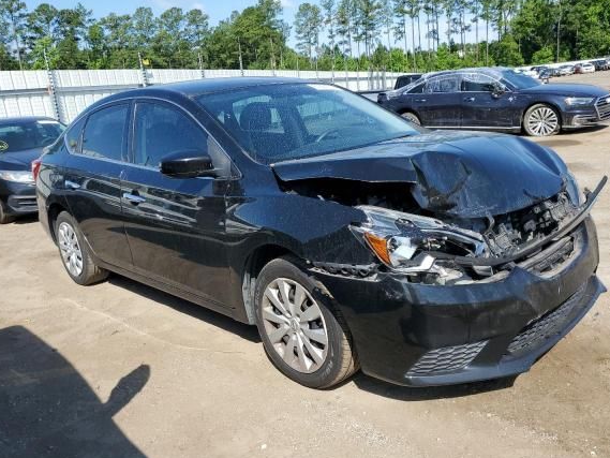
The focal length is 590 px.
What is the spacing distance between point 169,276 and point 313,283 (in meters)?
1.52

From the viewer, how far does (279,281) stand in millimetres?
3350

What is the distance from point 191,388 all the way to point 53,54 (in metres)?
77.4

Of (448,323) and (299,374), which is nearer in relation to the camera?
(448,323)

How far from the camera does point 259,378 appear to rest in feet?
11.8

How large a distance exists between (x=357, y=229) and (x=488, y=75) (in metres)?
11.6

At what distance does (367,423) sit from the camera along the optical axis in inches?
120

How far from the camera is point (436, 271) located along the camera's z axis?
2.78 meters

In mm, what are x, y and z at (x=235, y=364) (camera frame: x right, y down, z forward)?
(-448, 869, 3827)

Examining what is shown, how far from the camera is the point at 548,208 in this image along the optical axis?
3.31 meters

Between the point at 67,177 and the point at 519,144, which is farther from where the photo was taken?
the point at 67,177

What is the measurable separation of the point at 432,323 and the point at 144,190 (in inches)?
94.6

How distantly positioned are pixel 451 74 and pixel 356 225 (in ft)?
38.7

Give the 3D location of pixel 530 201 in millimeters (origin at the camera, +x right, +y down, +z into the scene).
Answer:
(1213, -150, 3175)

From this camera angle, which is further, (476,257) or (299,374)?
(299,374)

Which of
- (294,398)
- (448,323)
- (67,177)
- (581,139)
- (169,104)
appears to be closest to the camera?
(448,323)

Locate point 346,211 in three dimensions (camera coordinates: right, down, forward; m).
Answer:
(0.21, -0.09, 2.98)

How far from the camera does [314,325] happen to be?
10.7ft

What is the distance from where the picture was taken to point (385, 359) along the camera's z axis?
293 cm

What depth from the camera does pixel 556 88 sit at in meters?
12.8

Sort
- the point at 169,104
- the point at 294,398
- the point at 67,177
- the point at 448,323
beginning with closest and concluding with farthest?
the point at 448,323, the point at 294,398, the point at 169,104, the point at 67,177

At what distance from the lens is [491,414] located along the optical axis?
302cm

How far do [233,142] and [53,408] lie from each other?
190cm
